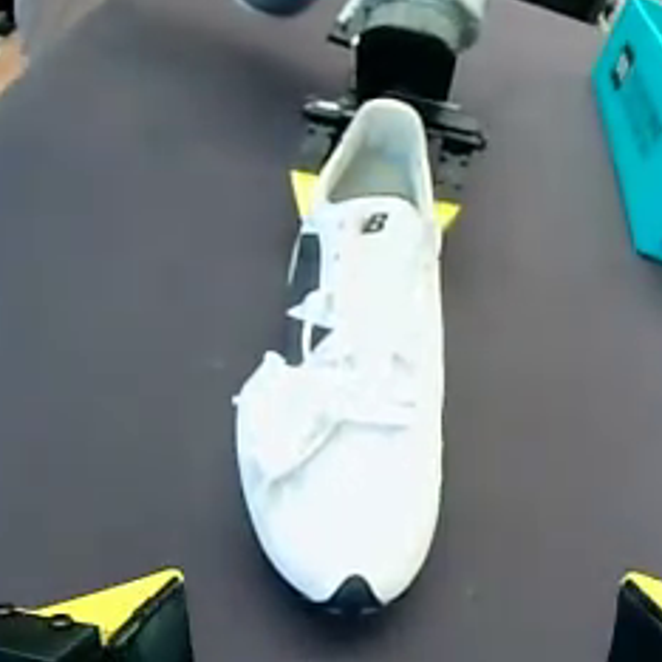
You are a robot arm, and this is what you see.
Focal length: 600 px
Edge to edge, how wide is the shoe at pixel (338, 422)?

Approximately 90 mm.

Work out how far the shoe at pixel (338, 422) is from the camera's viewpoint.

I'd say 269 mm.

